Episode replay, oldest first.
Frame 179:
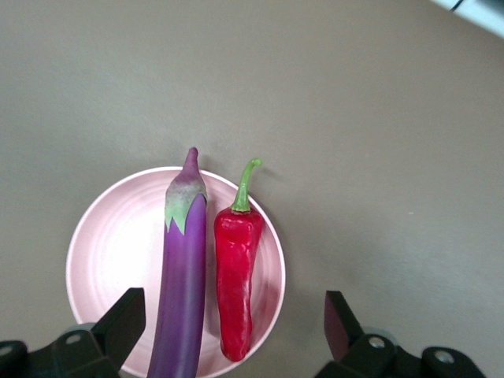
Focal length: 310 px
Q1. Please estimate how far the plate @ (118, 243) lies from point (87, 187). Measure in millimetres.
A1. 65

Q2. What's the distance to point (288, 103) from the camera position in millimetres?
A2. 298

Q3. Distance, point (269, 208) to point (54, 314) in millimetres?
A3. 242

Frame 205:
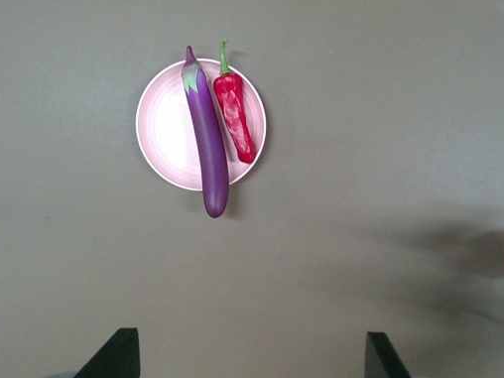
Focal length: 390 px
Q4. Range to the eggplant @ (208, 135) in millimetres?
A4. 562

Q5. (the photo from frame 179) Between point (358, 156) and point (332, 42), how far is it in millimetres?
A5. 113

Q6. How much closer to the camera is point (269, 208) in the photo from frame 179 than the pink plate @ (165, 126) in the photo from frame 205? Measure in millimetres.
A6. 317

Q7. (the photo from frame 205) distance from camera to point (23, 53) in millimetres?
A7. 629

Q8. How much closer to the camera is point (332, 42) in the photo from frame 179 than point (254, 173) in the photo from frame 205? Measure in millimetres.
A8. 328

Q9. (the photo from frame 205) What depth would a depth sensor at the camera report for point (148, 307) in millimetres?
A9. 649

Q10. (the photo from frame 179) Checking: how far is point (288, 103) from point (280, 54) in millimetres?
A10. 49

